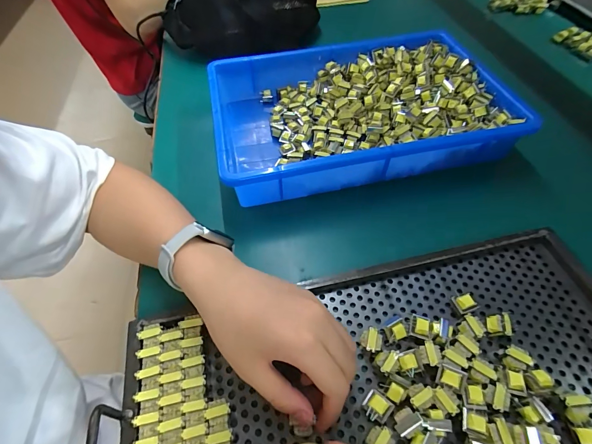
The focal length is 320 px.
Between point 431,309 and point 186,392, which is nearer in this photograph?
point 186,392

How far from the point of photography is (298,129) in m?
0.436

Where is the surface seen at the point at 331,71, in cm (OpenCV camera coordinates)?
(5.3, -22.2, 47.5)

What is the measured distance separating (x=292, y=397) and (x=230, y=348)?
5.5 cm

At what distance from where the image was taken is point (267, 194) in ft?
1.173

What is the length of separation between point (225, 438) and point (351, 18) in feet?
2.677

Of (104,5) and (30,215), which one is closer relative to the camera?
(30,215)

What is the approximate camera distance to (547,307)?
11.67 inches

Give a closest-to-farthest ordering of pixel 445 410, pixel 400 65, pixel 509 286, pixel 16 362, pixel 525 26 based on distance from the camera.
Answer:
pixel 445 410, pixel 16 362, pixel 509 286, pixel 400 65, pixel 525 26

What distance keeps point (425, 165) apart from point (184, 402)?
0.344 m

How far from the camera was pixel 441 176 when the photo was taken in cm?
40.4

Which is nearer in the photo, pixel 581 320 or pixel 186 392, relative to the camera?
pixel 186 392

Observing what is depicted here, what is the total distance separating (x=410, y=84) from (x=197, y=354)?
1.382 ft

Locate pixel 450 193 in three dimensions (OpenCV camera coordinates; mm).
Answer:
(201, -37, 419)

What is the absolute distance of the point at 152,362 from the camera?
0.264 meters

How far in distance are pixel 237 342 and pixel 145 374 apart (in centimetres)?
9.6

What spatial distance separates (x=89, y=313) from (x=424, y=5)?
1316 mm

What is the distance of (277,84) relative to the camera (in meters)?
0.497

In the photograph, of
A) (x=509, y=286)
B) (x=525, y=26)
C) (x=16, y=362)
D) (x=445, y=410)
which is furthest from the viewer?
(x=525, y=26)

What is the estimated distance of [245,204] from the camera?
0.370m

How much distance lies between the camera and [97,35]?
0.811 metres

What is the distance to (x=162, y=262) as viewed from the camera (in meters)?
0.261

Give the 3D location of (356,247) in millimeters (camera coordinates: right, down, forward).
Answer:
(81, 34, 428)
